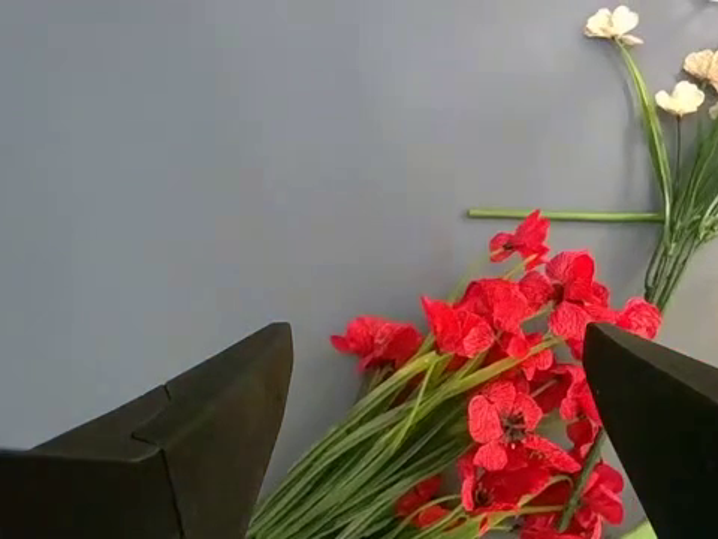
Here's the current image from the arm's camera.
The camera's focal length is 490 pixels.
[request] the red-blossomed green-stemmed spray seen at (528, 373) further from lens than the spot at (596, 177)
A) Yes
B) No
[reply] B) No
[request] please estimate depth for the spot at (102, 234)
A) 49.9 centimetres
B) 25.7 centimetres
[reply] B) 25.7 centimetres
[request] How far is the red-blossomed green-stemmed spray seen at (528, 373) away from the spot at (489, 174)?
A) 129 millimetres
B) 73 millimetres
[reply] A) 129 millimetres
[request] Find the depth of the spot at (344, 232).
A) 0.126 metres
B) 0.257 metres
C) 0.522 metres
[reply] B) 0.257 metres
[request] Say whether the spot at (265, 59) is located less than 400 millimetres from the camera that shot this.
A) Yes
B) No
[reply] A) Yes
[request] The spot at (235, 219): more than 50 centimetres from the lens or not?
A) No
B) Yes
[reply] A) No
